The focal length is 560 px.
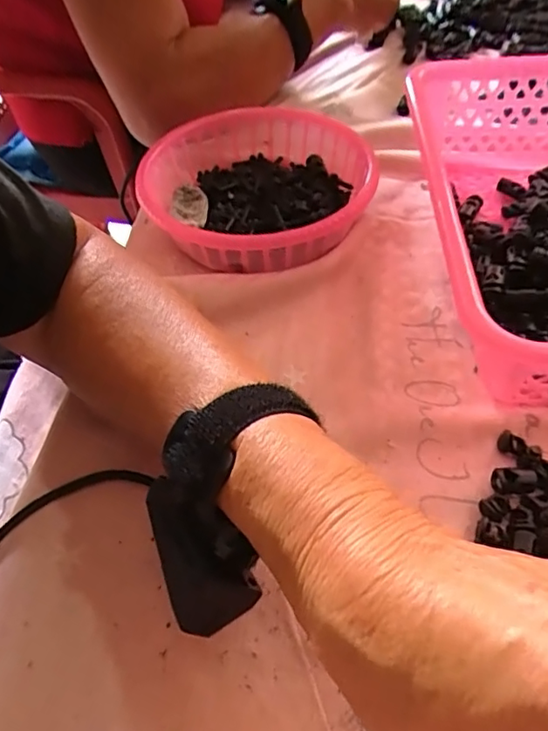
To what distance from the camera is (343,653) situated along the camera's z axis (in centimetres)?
16.0

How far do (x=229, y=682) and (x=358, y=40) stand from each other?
635 millimetres

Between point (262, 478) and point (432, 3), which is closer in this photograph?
point (262, 478)

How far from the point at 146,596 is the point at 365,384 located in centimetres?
16.9

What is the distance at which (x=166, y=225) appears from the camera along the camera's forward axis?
1.231 feet

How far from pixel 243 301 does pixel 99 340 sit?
0.136m

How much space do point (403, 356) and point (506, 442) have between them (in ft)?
0.258

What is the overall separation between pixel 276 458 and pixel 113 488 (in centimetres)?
13.8

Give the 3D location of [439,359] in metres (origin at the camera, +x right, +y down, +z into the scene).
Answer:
(0.101, -0.003, 0.344)

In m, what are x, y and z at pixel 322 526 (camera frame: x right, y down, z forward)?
(0.016, 0.052, 0.181)

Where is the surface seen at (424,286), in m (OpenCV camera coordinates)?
(0.103, -0.054, 0.385)

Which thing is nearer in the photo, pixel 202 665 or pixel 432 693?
pixel 432 693

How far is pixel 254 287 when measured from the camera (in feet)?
1.263

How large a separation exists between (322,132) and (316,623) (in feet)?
1.265

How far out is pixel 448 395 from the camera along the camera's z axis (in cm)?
32.6

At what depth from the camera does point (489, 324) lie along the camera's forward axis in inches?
10.32

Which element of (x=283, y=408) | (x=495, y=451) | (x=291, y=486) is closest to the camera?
(x=291, y=486)

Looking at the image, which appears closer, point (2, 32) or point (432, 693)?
point (432, 693)

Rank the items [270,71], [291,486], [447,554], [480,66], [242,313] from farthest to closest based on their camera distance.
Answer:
[270,71]
[480,66]
[242,313]
[291,486]
[447,554]

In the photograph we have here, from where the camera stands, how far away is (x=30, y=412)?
357 mm

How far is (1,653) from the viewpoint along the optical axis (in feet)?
0.832

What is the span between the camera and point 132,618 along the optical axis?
260 mm

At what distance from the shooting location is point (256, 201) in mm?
429
